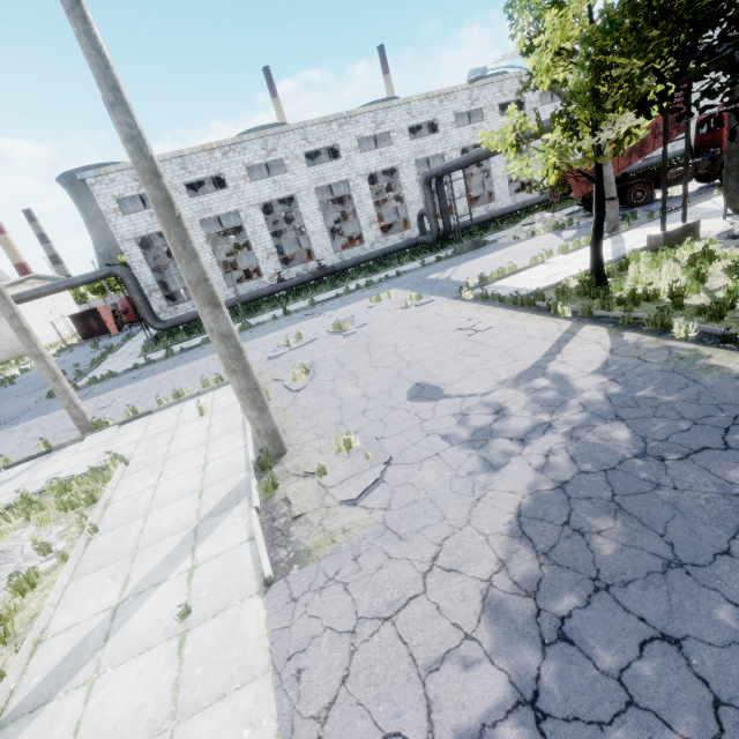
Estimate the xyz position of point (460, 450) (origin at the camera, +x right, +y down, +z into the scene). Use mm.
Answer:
(1479, 1328, 6027)

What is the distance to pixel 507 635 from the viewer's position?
3.43 metres

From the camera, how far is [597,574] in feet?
12.1

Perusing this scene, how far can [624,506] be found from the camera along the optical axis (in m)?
4.30

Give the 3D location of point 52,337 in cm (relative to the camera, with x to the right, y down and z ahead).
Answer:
(-4005, -401, 4669)

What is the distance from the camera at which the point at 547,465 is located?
17.1 feet

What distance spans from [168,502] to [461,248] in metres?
21.6

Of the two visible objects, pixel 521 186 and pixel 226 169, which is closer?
pixel 226 169

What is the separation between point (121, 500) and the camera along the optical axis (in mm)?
7594

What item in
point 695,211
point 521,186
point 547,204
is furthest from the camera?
point 521,186

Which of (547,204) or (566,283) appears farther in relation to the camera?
(547,204)

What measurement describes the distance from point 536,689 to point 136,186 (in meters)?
31.9

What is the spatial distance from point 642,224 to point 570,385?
15.2 metres

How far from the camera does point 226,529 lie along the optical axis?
19.3 ft

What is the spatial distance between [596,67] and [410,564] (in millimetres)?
9701

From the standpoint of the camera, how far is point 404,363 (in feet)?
32.9

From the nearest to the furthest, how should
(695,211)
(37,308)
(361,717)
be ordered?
1. (361,717)
2. (695,211)
3. (37,308)

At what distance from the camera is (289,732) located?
322 cm

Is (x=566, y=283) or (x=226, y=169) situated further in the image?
(x=226, y=169)

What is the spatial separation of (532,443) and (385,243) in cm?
2914

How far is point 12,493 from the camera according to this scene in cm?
942

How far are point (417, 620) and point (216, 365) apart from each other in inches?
544

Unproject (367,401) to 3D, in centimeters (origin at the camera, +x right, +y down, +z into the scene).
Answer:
(-4, 74, 857)
